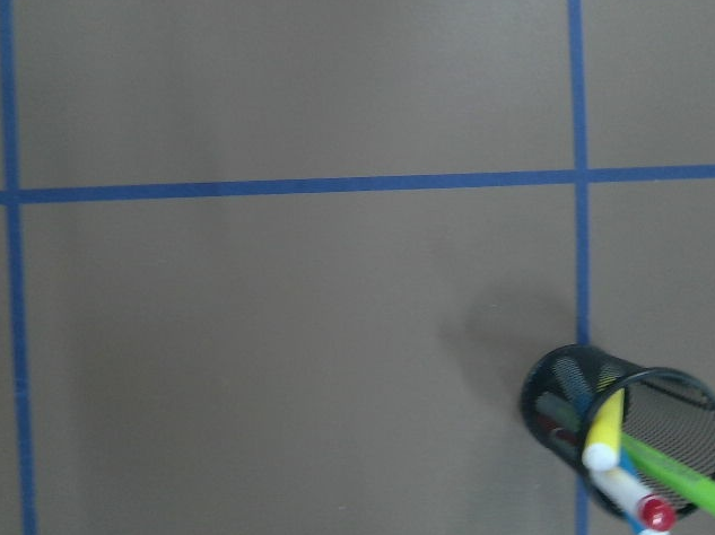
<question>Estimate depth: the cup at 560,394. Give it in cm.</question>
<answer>34.2 centimeters</answer>
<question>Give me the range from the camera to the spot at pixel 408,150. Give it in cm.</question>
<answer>37.5 centimeters</answer>
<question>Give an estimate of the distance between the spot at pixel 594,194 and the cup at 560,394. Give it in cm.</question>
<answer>14.8 centimeters</answer>
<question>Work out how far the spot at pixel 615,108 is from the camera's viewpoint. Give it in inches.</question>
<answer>15.1 inches</answer>
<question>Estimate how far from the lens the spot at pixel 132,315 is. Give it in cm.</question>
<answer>36.7 centimeters</answer>
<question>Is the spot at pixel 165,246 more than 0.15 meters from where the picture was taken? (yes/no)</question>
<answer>yes</answer>
